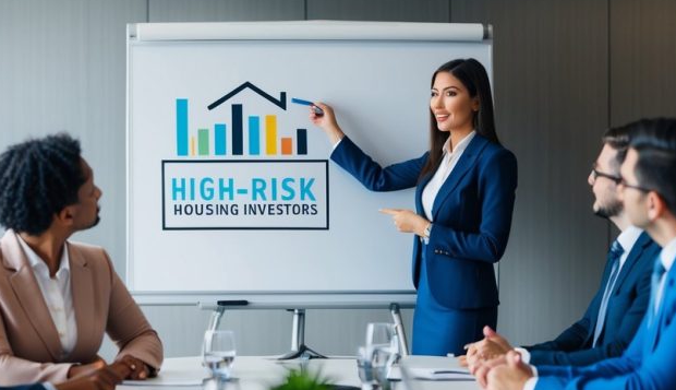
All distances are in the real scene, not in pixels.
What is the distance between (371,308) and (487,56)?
4.36 ft

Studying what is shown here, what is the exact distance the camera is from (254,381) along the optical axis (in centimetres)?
316

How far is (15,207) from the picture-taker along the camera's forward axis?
334 cm

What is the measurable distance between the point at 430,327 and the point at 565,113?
2151 millimetres

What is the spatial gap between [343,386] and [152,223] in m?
2.57

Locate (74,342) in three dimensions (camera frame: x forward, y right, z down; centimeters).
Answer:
(334, -75, 42)

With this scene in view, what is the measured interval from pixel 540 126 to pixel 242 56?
186cm

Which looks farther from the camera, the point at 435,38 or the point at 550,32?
the point at 550,32

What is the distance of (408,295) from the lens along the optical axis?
5401mm

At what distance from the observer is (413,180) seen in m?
5.30

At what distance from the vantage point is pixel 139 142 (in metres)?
5.31

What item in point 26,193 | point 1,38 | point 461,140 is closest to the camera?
point 26,193

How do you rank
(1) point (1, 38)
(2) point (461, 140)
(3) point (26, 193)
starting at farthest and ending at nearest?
(1) point (1, 38), (2) point (461, 140), (3) point (26, 193)

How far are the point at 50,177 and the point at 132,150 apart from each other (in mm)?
1914

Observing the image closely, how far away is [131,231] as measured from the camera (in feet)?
17.3

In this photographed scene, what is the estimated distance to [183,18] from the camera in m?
6.27

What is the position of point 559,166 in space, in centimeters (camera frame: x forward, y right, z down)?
(645, 120, -15)

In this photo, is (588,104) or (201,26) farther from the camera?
(588,104)

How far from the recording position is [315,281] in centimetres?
537

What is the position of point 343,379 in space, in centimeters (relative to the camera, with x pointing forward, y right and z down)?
(319, 2, 50)

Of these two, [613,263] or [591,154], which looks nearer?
[613,263]

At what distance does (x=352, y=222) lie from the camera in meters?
5.36

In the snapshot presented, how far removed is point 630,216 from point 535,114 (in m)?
3.62
